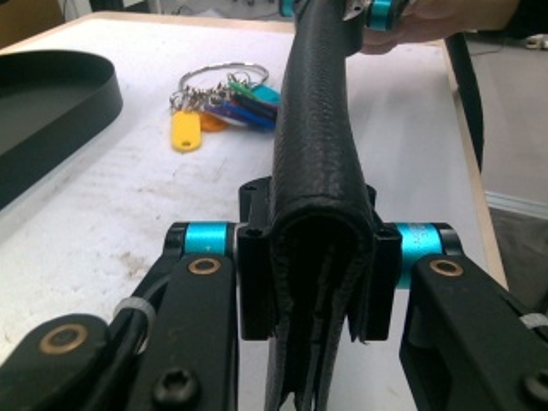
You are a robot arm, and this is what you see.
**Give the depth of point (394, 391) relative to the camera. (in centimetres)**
Roughly 14.3cm.

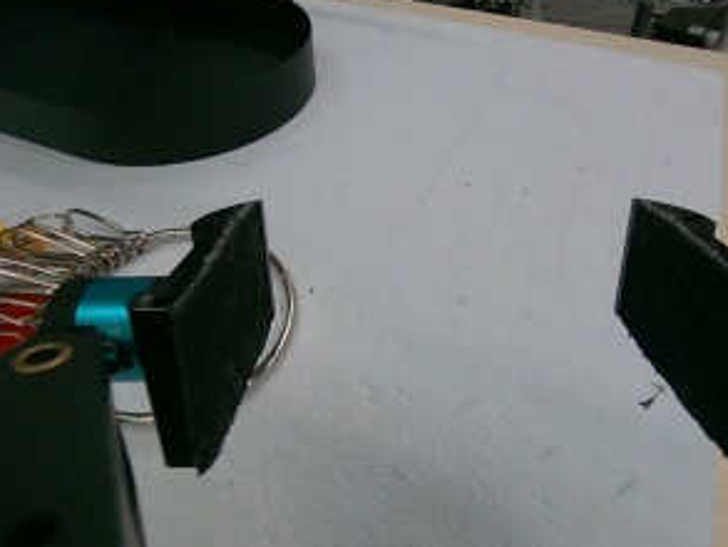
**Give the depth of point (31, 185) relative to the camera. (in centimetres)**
Roughly 25.5cm.

